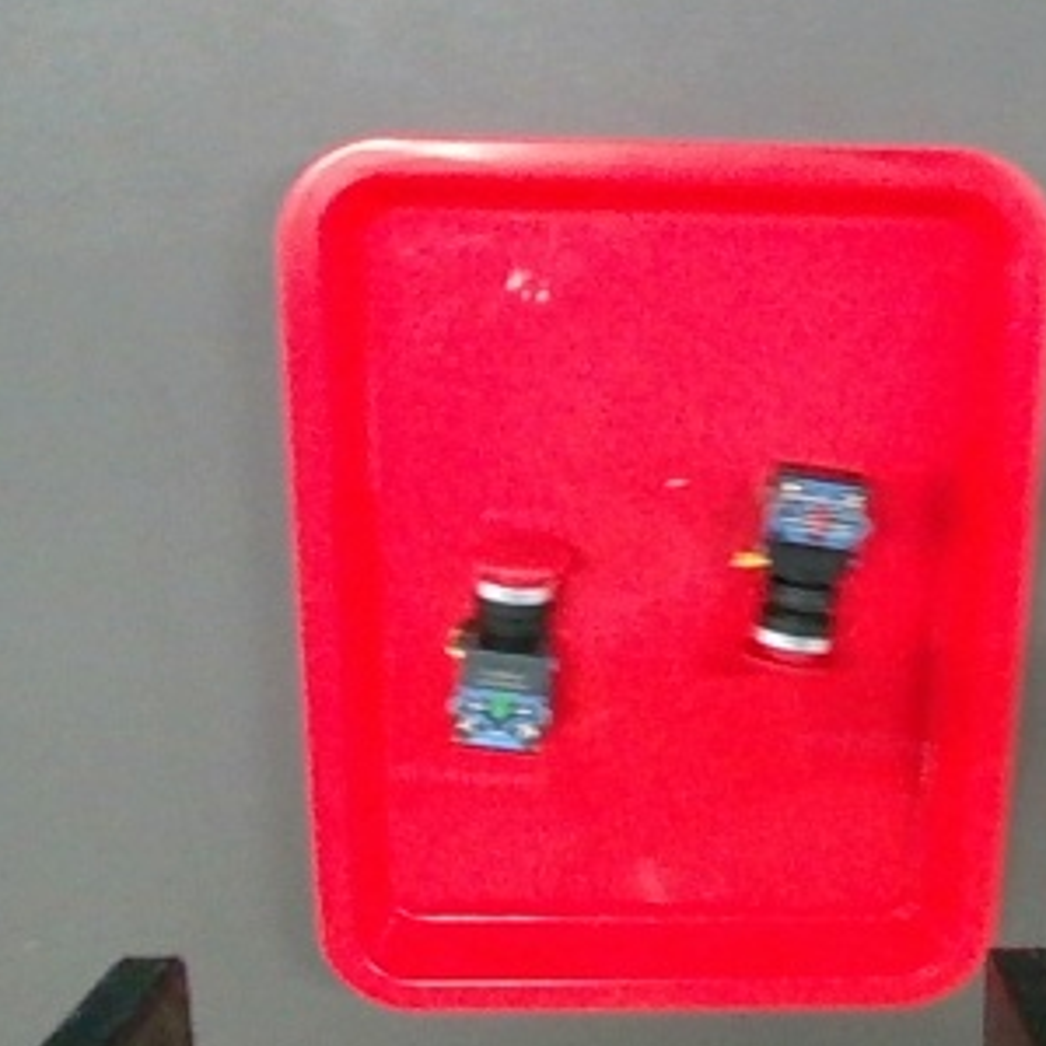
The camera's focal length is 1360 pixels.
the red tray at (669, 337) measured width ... 27.2cm.
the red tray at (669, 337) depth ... 49.5cm.
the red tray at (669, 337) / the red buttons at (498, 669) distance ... 13.9cm.
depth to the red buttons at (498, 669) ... 50.8cm.
